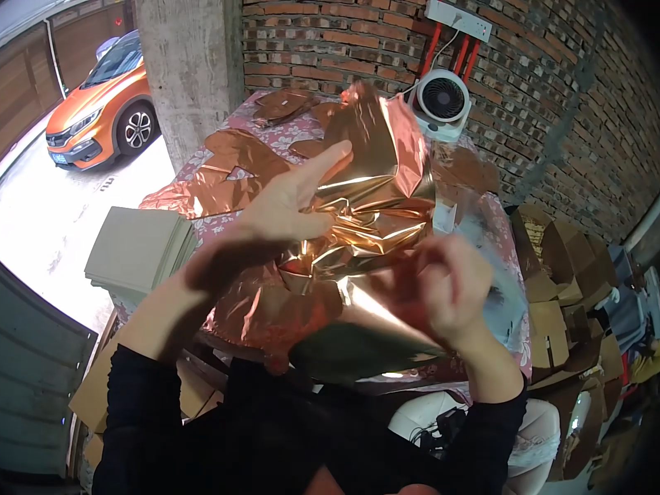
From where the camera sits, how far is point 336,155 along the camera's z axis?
242 mm

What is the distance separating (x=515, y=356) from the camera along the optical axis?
41.5 centimetres

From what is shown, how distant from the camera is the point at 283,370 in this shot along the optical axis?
38.0cm

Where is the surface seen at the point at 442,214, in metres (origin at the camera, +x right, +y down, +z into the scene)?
(0.255, -0.071, 0.527)

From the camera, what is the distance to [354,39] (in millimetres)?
754

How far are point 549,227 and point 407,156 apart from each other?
160.0 centimetres

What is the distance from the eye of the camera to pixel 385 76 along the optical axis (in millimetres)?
872

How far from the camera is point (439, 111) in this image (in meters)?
0.79

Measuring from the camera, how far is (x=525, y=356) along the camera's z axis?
418 millimetres

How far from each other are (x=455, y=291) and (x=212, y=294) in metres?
0.23

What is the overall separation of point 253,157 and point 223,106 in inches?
21.84

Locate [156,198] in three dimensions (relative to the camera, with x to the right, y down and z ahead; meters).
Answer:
(-0.438, -0.123, 0.526)

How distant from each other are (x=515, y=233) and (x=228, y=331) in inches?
52.83

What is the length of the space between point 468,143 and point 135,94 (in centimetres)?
296.5

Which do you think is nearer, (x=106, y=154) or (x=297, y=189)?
(x=297, y=189)

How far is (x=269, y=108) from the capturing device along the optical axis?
86.0cm

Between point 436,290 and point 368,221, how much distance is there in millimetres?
107

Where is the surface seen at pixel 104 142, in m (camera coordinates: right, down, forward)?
(-2.300, -1.077, 1.655)

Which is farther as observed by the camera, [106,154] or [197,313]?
[106,154]

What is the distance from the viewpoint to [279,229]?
0.21 m
